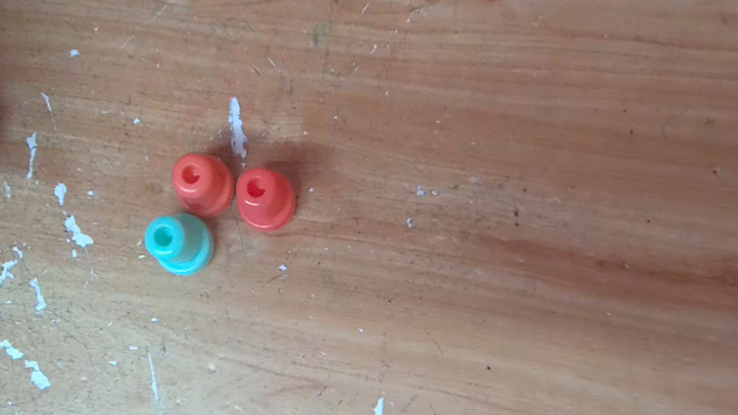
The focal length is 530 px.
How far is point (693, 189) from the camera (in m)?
0.237
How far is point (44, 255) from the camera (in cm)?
25.4
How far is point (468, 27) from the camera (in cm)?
25.1
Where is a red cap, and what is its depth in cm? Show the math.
Position in the image: (266, 194)
Opposite edges: (266, 169), (266, 232)
Size in the image = 232 − 169 = 63 px
Actual size ≈ 2.8 cm
Distance from the camera = focal length × actual size / size in the image = 530 × 2.8 / 63 = 23.6 cm
